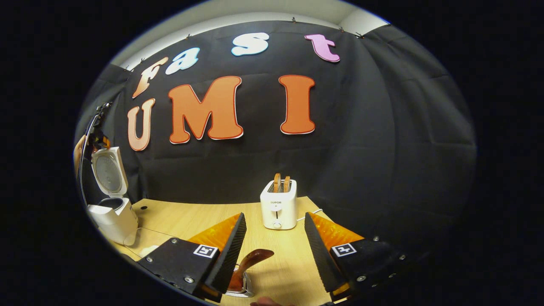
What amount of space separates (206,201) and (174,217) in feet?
0.803

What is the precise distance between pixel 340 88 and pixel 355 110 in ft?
0.551

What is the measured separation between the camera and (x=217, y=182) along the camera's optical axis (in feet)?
2.229

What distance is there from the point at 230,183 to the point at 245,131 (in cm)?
32.2

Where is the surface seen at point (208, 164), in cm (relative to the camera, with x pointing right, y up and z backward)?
(-33.2, -4.6, -64.7)

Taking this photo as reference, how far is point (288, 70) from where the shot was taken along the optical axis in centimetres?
56.8

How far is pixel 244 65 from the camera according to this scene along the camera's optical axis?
54.5cm

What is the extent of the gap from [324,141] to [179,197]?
37.01 inches

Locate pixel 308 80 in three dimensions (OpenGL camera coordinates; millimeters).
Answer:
(184, 448, -588)

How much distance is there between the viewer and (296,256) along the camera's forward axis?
32.8 cm

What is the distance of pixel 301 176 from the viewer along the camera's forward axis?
0.739 metres

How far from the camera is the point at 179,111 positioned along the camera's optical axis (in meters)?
0.551

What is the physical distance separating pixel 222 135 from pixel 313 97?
504 mm

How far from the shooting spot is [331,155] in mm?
735

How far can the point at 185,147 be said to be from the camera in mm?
606

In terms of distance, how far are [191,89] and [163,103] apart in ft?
0.678

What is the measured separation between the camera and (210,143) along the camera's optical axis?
62.2 cm

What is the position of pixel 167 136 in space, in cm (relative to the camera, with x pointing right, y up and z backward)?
(-57.3, 12.5, -57.5)
